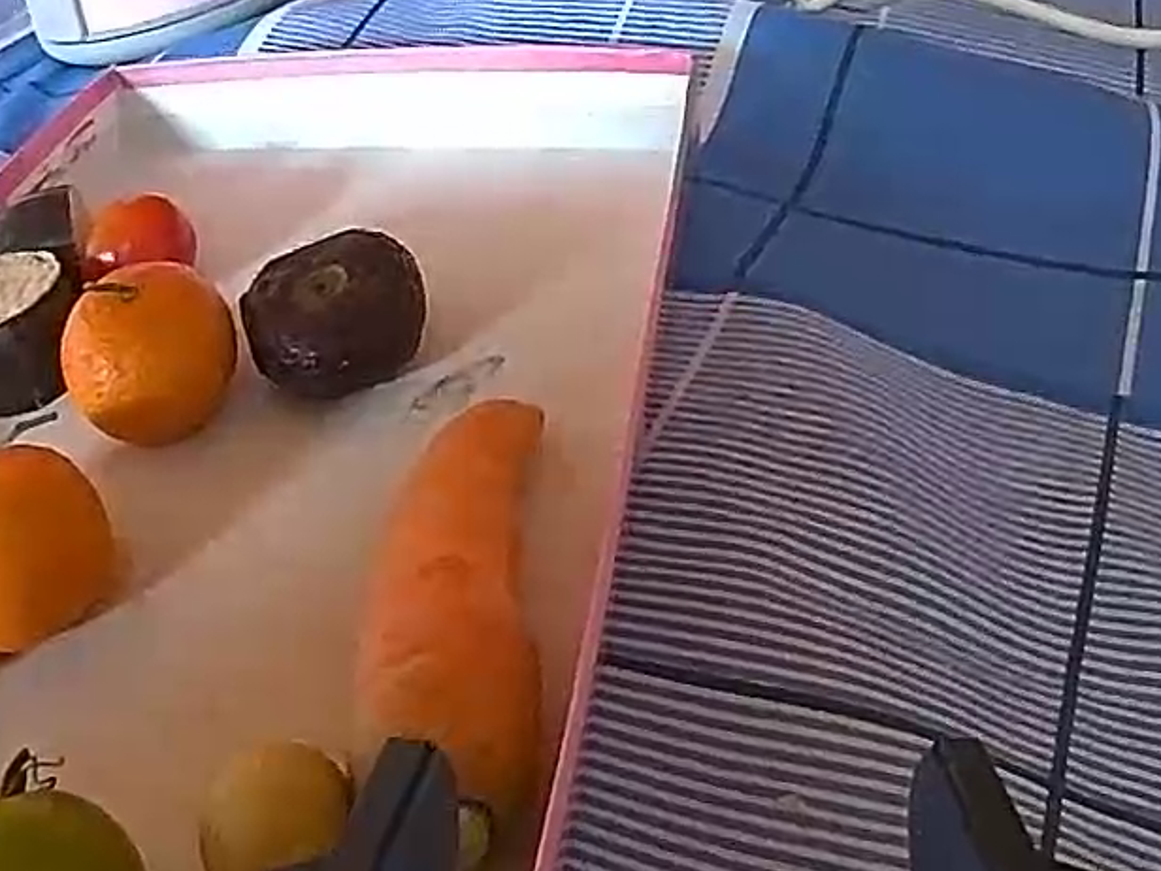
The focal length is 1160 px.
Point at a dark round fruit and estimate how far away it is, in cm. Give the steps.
Location: (332, 317)
Opposite edges: (251, 350), (423, 281)
Size in pixels = √((423 - 251)² + (350 - 281)²) = 185 px
Physical size ≈ 4.0 cm
Distance = focal length × physical size / size in pixels = 1160 × 4.0 / 185 = 25.1 cm
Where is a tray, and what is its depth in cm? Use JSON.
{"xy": [532, 172], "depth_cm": 31.0}
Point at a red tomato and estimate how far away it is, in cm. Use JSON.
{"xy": [144, 223], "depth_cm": 26.0}
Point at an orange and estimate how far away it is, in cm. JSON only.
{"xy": [8, 538], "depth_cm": 17.9}
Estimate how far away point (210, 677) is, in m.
0.19
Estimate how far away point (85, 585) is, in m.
0.19
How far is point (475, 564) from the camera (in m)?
0.18
